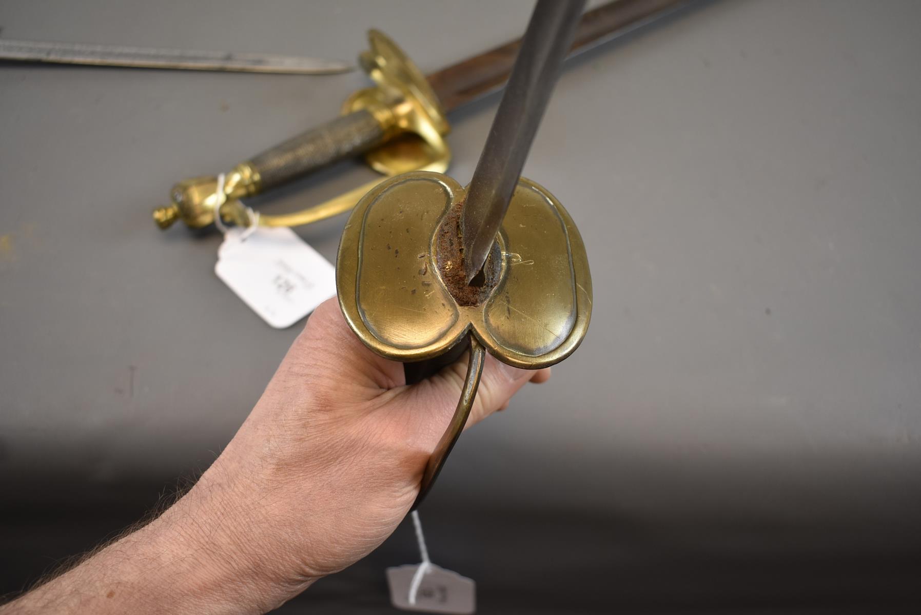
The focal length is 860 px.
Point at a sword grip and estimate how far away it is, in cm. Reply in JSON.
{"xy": [318, 148], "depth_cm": 45.3}
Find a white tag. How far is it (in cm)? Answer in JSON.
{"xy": [274, 273], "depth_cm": 45.0}
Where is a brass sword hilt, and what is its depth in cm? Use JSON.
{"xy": [360, 129], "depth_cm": 46.3}
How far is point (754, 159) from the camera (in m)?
0.500
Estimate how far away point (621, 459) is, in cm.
40.7
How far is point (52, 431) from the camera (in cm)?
40.0
